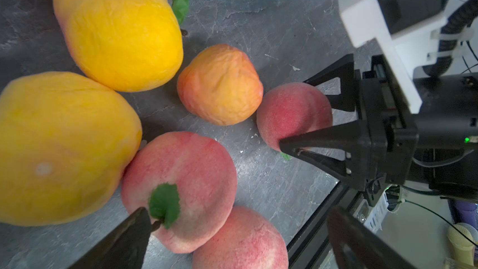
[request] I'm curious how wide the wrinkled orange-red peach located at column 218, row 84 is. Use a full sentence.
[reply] Edge to edge, the wrinkled orange-red peach located at column 218, row 84 spans 63 millimetres.
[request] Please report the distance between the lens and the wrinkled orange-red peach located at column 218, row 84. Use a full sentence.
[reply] From the viewpoint of this photo, the wrinkled orange-red peach located at column 218, row 84 is 143 millimetres away.
